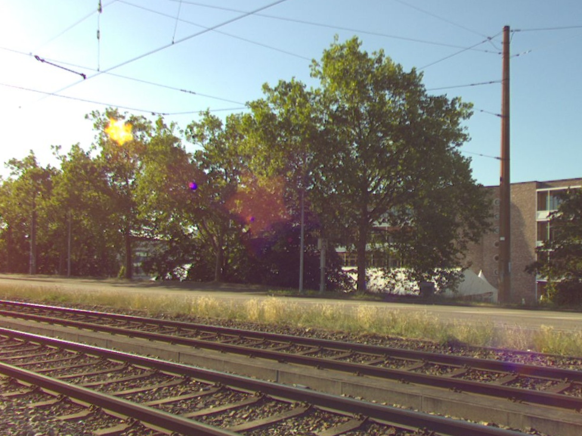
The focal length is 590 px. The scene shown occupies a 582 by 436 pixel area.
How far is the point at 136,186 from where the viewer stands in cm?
4722

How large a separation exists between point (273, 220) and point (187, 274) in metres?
12.9

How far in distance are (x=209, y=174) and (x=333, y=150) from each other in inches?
587

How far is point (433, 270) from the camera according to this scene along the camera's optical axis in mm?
35108

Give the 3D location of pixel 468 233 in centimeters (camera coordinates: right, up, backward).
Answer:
(1076, -89, -3577)

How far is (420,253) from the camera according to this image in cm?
3426

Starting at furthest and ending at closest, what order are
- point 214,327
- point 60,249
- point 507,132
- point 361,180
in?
point 60,249 → point 361,180 → point 507,132 → point 214,327

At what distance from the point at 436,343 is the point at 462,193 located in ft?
85.8

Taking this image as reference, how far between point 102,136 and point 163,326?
39.9 metres

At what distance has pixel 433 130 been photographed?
3272 cm

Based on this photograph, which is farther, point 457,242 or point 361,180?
point 457,242

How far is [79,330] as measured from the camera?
1226 centimetres

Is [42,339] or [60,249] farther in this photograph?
[60,249]

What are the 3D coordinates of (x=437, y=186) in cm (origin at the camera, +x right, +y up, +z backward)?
(799, 170, -3237)

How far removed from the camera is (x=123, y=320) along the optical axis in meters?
14.1

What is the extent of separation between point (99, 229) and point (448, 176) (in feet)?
99.8

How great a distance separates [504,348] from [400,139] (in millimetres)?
25296

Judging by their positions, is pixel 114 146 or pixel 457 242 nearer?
pixel 457 242

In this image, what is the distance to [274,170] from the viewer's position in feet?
106

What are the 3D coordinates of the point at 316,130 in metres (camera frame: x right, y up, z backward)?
(1.38, 4.60, -32.66)

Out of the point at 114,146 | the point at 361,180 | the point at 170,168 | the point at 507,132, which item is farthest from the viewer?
the point at 114,146

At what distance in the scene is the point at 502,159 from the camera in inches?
995

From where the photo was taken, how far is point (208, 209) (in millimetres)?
42776
